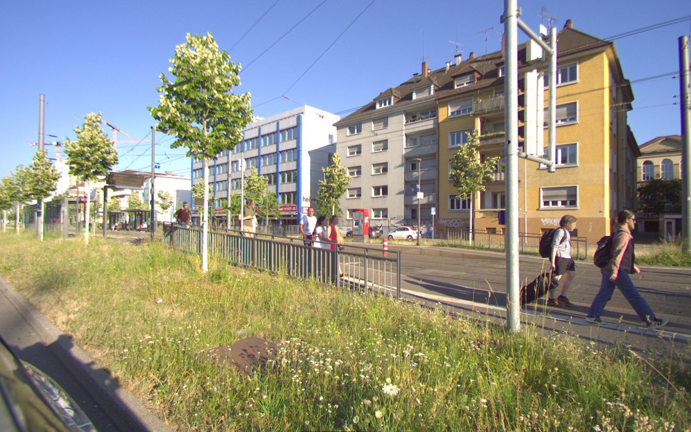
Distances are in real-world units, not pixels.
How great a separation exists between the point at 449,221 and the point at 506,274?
95.2 ft

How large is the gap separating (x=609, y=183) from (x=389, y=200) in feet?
70.3

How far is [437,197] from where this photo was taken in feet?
129

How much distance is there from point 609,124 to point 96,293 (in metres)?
36.0

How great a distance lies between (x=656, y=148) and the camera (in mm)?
77627

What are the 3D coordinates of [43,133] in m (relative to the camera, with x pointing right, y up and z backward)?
(-20.13, 5.35, -24.33)

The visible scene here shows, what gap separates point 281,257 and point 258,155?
185 feet

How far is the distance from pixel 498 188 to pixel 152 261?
32.9 metres

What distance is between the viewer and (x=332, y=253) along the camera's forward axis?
7.11 metres

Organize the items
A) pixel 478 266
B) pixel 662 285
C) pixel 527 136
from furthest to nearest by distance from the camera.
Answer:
pixel 527 136
pixel 478 266
pixel 662 285

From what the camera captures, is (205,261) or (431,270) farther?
(431,270)

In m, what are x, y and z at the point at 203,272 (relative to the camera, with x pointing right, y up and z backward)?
(-2.99, -1.22, -7.84)

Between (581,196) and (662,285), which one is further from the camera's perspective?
(581,196)

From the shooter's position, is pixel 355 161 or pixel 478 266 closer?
pixel 478 266

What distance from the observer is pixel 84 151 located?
46.1 ft

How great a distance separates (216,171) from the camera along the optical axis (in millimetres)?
72408

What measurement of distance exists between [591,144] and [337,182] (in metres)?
20.2

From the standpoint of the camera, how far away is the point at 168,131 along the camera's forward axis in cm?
741

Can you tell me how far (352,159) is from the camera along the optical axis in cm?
4761

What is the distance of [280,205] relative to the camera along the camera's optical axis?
5286cm

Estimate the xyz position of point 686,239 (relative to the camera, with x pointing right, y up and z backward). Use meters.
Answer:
(12.80, -0.91, -13.29)

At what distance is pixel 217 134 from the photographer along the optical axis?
8199mm

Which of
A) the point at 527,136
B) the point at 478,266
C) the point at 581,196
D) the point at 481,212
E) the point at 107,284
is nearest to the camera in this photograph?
the point at 107,284
